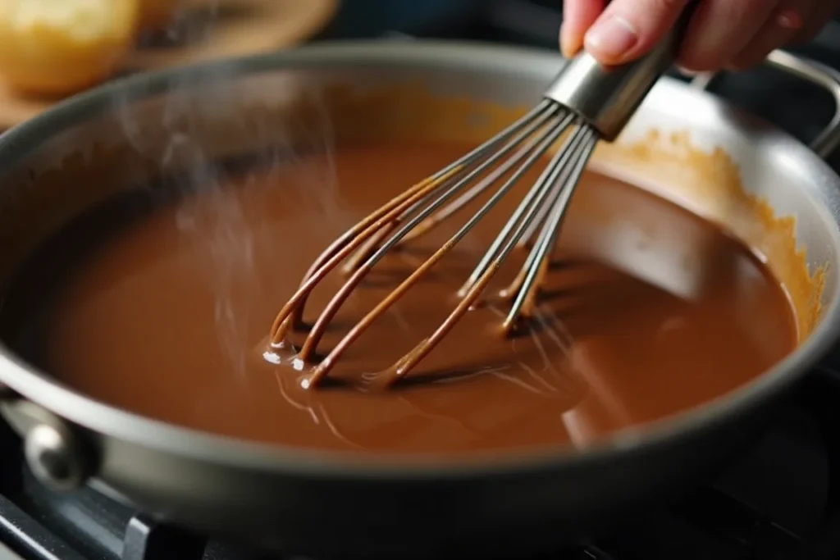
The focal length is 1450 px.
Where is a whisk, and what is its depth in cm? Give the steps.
Position in the image: (462, 182)
Edge pixels: (298, 360), (687, 14)
Size in pixels = √((687 - 298)² + (360 - 14)²) = 521 px
Actual size ≈ 15.0 cm
Depth = focal length × actual size / size in pixels = 1450 × 15.0 / 521 = 41.7 cm
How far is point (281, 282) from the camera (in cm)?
43.6
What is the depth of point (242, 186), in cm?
49.1
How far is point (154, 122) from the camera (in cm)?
48.0
